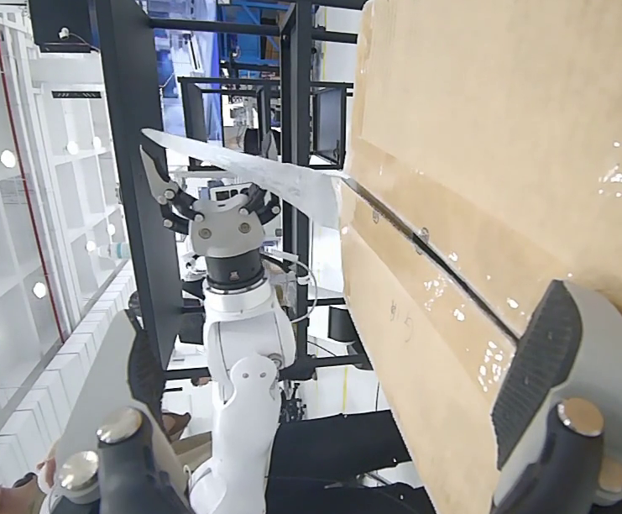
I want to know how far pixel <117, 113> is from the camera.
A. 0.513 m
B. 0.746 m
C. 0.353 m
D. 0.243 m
B

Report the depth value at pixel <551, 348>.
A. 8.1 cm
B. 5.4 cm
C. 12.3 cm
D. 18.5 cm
A

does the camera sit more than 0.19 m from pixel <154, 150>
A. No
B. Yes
B

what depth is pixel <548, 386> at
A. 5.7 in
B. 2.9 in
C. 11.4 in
B

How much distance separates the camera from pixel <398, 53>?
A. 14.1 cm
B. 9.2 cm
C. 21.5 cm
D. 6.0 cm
C

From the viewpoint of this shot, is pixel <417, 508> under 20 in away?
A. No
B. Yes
A

